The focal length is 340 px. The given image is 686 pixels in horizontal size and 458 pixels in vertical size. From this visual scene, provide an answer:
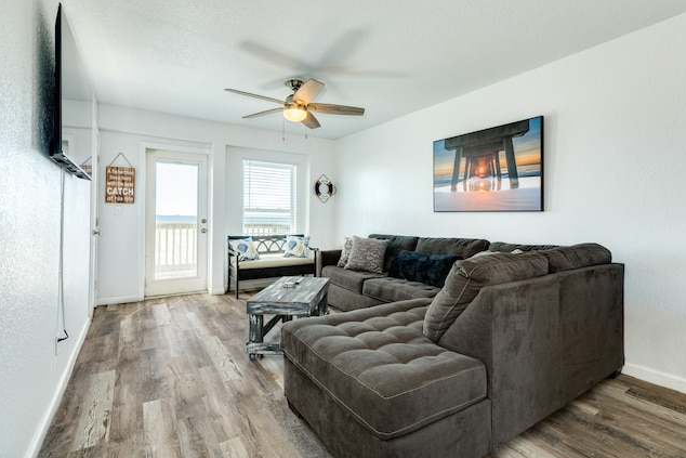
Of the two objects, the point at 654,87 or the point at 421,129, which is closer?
the point at 654,87

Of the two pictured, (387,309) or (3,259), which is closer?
(3,259)

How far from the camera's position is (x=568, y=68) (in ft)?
8.92

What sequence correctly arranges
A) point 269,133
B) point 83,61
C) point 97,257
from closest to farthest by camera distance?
point 83,61, point 97,257, point 269,133

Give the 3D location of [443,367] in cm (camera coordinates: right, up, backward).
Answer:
(41, -57, -139)

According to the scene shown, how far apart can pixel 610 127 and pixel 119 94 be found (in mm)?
4685

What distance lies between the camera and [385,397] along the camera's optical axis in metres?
1.22

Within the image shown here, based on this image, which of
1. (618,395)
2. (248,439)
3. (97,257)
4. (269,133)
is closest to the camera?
(248,439)

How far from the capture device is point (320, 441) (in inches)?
66.0

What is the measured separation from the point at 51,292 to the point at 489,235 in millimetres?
3428

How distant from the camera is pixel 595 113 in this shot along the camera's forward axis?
2.56m

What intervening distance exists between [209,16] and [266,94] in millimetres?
1393

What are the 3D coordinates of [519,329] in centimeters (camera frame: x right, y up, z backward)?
(83, -47, -157)

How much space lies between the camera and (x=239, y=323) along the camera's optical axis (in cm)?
349

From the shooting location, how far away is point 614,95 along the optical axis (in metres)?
2.47

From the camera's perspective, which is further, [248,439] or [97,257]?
[97,257]

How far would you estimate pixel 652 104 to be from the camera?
2.28m

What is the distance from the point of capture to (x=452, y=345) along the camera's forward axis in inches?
63.1

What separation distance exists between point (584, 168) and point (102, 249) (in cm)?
508

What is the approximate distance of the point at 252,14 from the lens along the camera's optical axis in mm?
2231

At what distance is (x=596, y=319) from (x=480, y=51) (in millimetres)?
2099

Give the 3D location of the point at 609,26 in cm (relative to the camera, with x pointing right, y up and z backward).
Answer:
(182, 138, -230)

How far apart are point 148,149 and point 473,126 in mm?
4009
